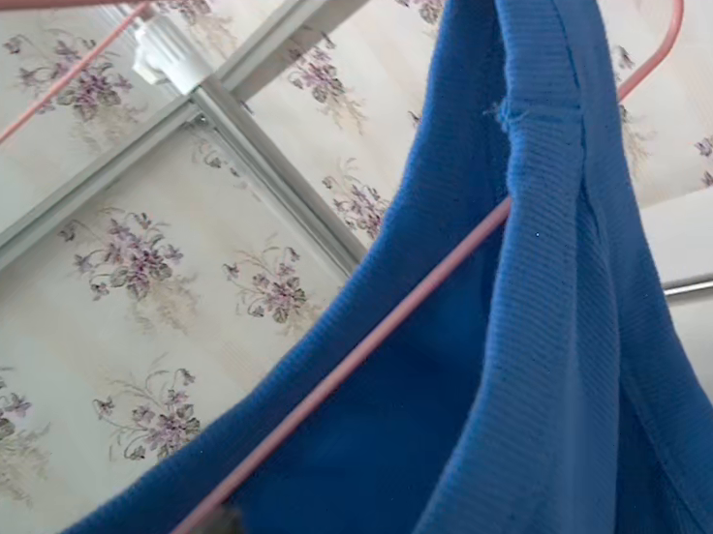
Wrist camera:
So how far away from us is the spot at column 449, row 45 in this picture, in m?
0.174
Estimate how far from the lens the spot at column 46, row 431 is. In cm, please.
87.6
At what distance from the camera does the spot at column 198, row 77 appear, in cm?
48.9
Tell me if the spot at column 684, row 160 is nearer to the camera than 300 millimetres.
No
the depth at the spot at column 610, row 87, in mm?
156
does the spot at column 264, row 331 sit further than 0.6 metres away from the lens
Yes
